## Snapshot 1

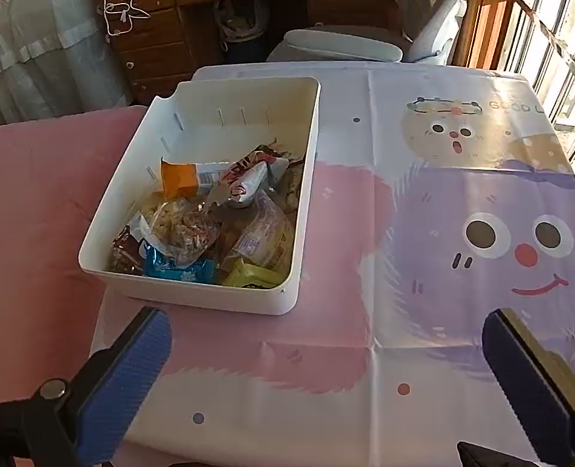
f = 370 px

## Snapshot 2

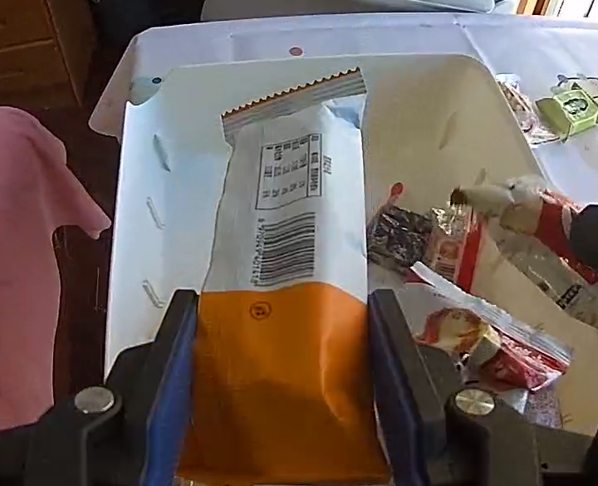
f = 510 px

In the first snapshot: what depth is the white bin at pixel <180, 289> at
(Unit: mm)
350

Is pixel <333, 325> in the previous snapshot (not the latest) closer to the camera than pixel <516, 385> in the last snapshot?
No

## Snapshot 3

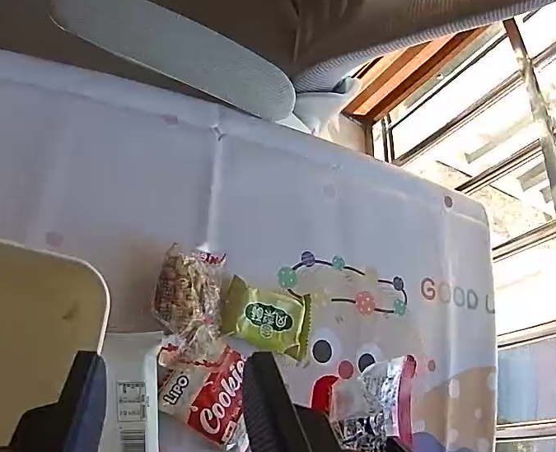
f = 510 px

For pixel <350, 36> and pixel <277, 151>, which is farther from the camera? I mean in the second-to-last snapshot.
pixel <350, 36>

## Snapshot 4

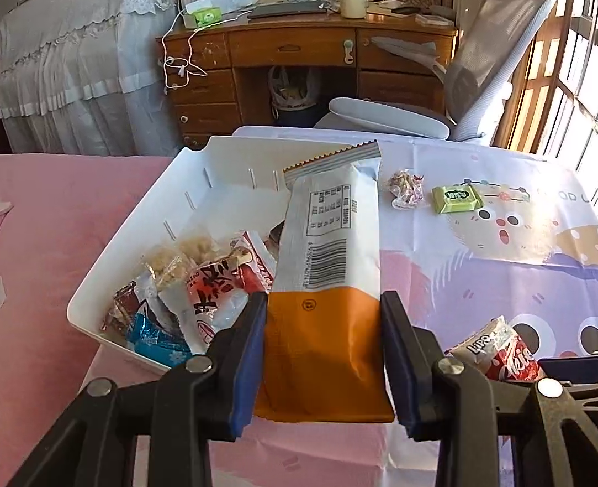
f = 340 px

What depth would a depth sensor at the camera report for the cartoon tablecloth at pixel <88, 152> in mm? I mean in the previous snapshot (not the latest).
349

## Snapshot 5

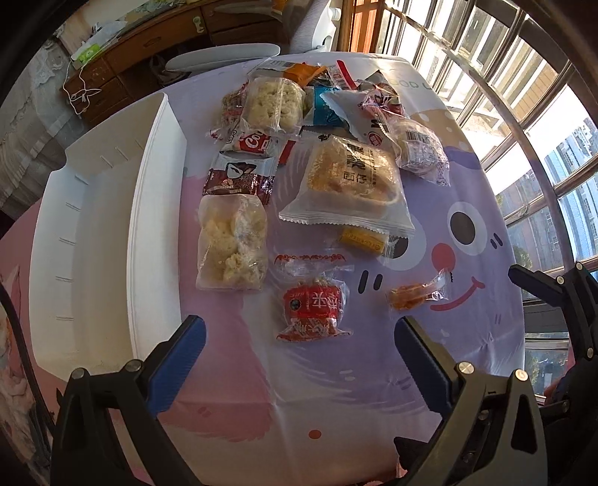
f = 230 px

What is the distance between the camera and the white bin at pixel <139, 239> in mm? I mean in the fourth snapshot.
380

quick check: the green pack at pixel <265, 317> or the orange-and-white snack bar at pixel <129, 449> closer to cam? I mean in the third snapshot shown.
orange-and-white snack bar

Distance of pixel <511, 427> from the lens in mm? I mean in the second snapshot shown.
75

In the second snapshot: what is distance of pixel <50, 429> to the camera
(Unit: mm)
72

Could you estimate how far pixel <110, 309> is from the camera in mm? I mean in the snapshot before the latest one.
319

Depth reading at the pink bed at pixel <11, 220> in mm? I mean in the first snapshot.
707

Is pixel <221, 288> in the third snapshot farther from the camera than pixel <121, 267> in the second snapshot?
Yes

